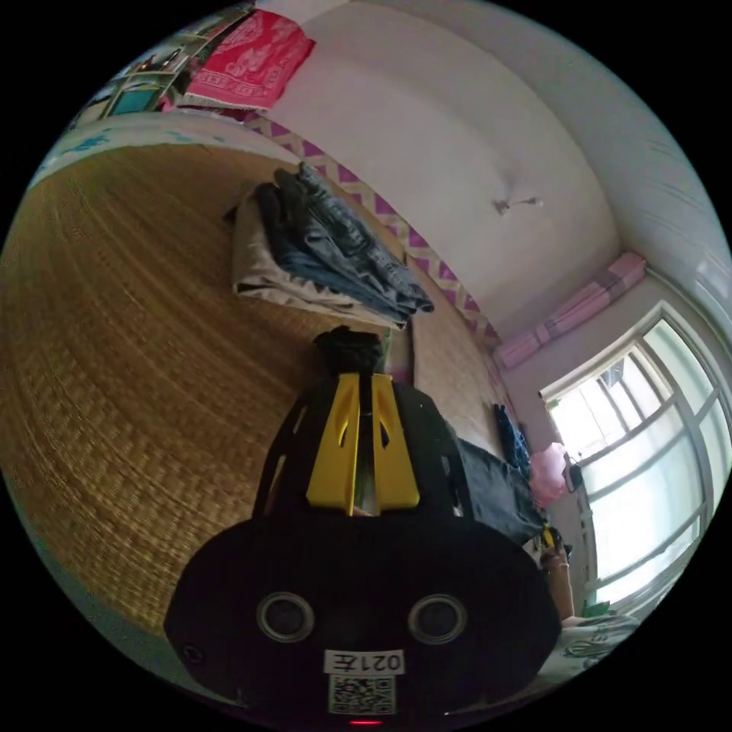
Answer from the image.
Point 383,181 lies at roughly one hundred twenty-five centimetres from the camera.
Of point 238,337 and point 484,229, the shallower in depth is point 238,337.
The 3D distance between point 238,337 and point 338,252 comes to eighteen centimetres.
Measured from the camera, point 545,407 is one hundred thirty-eight centimetres away.
